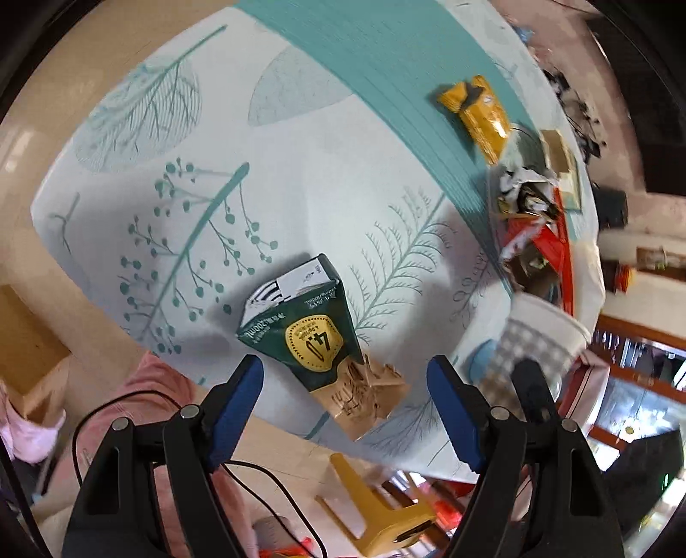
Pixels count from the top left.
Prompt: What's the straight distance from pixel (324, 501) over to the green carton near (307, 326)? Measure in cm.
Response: 140.1 centimeters

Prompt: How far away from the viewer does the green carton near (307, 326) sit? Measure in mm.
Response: 127 millimeters

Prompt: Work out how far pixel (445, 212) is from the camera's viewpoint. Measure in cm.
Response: 18.6 centimeters

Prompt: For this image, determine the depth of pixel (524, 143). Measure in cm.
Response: 22.3 centimeters

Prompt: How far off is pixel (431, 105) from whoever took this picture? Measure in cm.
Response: 16.6 centimeters

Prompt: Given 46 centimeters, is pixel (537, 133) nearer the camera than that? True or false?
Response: true

